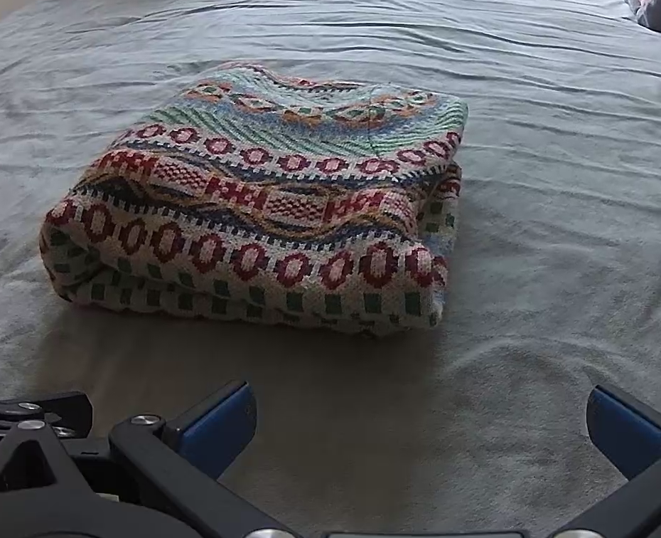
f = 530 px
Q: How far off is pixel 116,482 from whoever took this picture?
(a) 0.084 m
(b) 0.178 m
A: (a) 0.084 m
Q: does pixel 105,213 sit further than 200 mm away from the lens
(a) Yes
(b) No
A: (a) Yes
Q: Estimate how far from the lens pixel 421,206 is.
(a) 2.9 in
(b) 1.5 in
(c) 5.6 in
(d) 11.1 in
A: (d) 11.1 in
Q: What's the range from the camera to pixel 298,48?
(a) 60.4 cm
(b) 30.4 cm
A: (a) 60.4 cm
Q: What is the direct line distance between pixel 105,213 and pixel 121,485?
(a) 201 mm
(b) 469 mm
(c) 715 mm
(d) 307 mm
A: (a) 201 mm
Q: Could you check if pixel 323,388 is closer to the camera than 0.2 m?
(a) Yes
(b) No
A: (b) No
